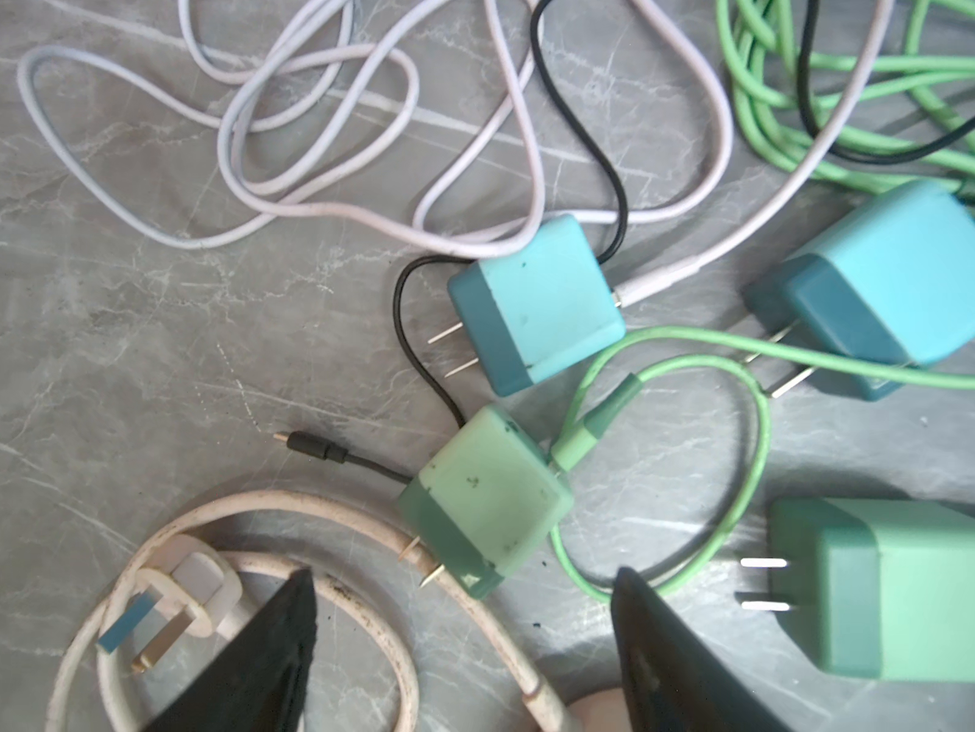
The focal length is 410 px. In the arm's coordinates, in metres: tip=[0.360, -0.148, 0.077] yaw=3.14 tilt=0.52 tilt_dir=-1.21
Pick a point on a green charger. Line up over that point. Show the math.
Green charger: at (891, 575)
Spot straight below the gripper: (483, 534)
Gap right in the image ≈ 0.110 m
Gap up in the image ≈ -0.003 m
Image right, in the arm's axes = (cos(yaw), sin(yaw)) = (cos(3.14), sin(3.14)) = (-1.000, 0.002)
Image up, in the arm's axes = (-sin(yaw), cos(yaw)) = (-0.002, -1.000)
Move = gap right × image right + gap up × image up = 0.110 × (-1.000, 0.002) + (-0.003) × (-0.002, -1.000) = (-0.110, 0.003) m
Goal = tip + move = (0.360, -0.148) + (-0.110, 0.003) = (0.250, -0.145) m
Distance to move = √((-0.110)² + 0.003²) = 0.110 m
Lined up to begin with (within 0.02 m)? 0.110 ≥ 0.02, so no
